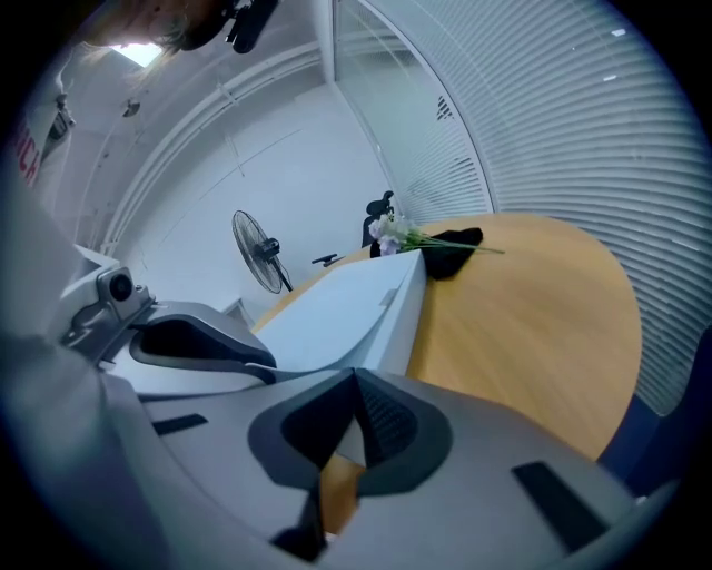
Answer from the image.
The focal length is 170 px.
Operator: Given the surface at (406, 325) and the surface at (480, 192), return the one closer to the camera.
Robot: The surface at (406, 325).
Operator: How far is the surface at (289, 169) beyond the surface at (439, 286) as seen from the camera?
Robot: Around 1.232m.
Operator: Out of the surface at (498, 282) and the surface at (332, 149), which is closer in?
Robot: The surface at (498, 282).
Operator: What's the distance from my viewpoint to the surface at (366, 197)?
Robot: Around 1.604m.
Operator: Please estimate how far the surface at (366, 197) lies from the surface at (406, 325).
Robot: Around 1.712m.
